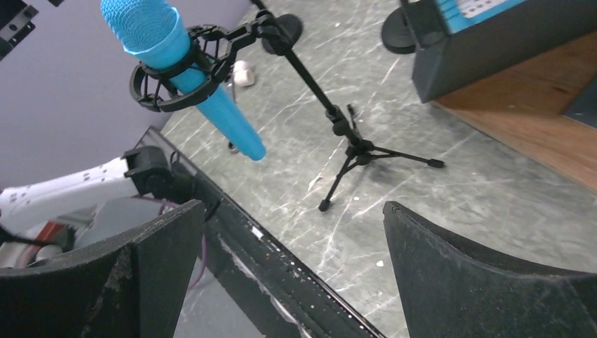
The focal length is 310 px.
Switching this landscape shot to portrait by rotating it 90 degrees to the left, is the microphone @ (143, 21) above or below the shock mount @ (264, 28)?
below
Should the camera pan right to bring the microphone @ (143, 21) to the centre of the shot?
no
